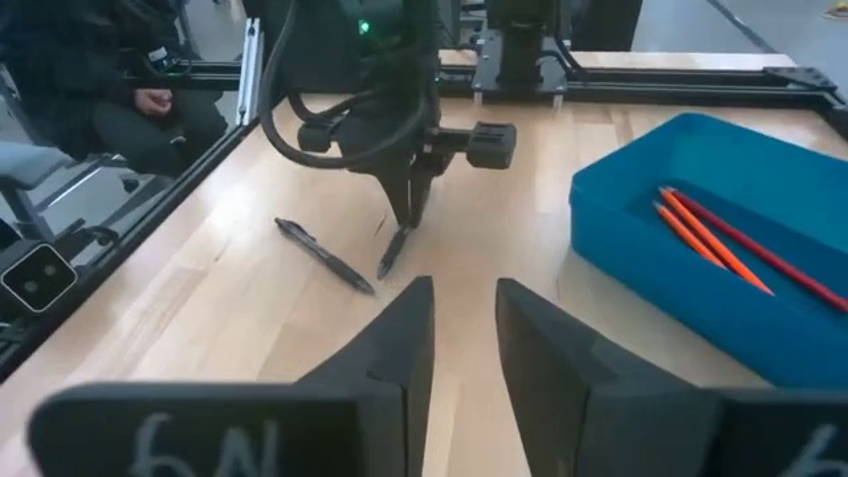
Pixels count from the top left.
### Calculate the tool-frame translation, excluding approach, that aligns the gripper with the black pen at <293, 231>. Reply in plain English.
You'd move 13.5 cm left and 8.4 cm down.

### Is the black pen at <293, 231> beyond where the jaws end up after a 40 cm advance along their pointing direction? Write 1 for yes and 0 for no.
0

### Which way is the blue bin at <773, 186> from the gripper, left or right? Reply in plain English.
I'm going with right.

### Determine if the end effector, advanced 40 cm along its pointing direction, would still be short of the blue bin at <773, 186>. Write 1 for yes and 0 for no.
0

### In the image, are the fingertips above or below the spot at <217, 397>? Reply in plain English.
In the image, the fingertips are above the spot at <217, 397>.

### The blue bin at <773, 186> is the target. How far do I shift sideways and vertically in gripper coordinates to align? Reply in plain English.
It's 29.9 cm right and 3.5 cm down.

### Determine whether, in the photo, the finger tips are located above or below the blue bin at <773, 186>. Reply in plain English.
In the photo, the finger tips are below the blue bin at <773, 186>.

